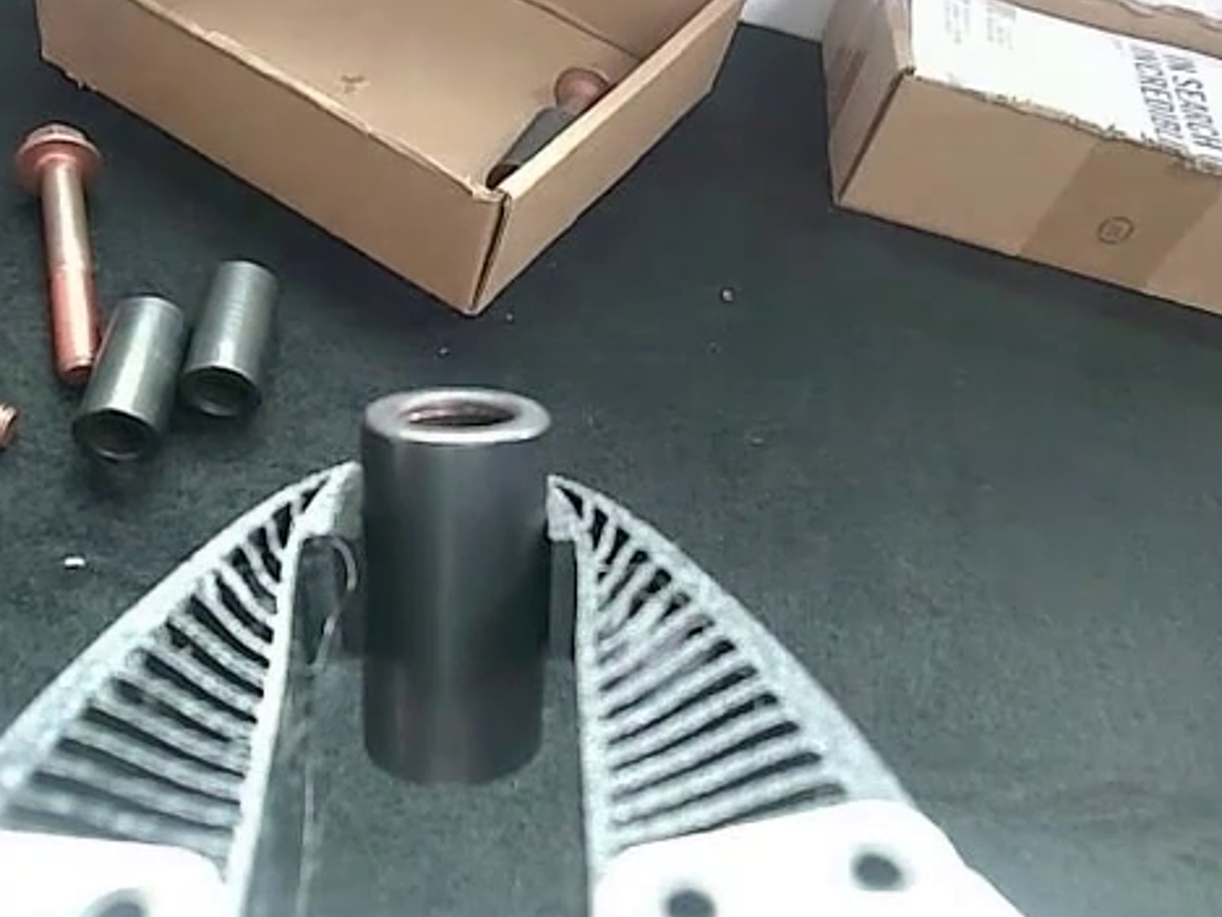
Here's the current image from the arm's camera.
Is the sleeve at pixel 455,596's width bigger than 0.9 cm?

Yes

The sleeve at pixel 455,596 — real length? Tell me briefly.

I'd put the sleeve at pixel 455,596 at 4.0 cm.

